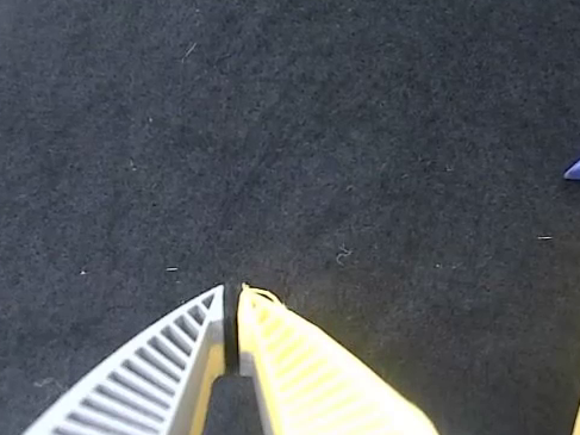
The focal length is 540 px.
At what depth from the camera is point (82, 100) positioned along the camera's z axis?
0.17 meters

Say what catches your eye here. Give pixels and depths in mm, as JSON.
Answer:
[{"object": "bare black desk", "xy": [248, 78], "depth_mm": 178}]

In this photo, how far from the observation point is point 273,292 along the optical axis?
156mm

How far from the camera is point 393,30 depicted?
18.7 centimetres

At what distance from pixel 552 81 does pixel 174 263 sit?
0.443ft

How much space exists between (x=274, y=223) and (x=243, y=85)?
0.05m

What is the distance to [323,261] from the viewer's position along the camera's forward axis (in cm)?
16.0

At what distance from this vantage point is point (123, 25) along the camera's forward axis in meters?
0.18

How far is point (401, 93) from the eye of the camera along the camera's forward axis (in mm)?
179

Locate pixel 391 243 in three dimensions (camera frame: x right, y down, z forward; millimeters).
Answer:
(30, 8, 162)

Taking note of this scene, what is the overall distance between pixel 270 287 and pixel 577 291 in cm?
8.7

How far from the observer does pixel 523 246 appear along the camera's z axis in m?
0.16

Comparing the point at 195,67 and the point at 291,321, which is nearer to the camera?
the point at 291,321

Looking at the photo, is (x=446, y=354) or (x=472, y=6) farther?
(x=472, y=6)

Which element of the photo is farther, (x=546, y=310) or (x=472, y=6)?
(x=472, y=6)

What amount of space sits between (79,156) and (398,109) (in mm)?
103

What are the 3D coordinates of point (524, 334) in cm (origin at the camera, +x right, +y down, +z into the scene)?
(6.5, 3.2, 15.6)

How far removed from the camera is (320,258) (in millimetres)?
160
